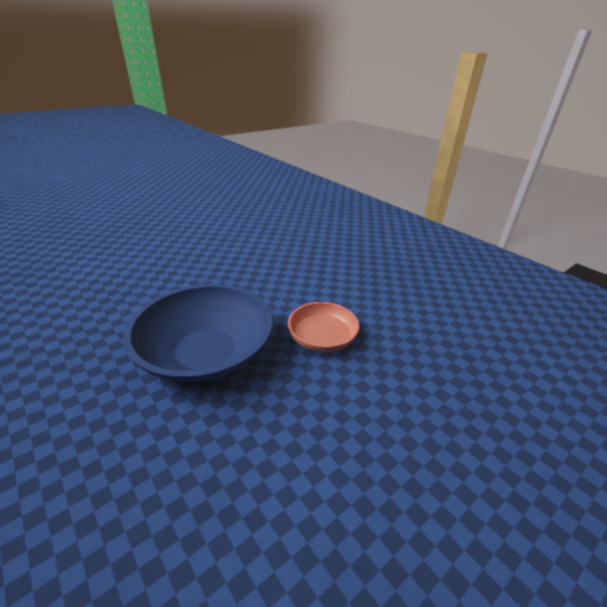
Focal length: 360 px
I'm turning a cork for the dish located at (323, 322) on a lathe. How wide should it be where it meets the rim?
Roughly 5 cm.
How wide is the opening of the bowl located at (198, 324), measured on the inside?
Roughly 9 cm.
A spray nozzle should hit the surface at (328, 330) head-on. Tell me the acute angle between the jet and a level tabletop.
Roughly 90 deg.
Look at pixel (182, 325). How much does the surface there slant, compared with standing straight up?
Roughly 58 deg.
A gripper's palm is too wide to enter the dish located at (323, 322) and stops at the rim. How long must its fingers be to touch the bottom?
Roughly 1 cm.
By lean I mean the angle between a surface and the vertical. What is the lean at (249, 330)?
Roughly 53 deg.
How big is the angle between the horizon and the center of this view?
Roughly 36 deg.
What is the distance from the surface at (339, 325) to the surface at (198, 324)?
Roughly 11 cm.
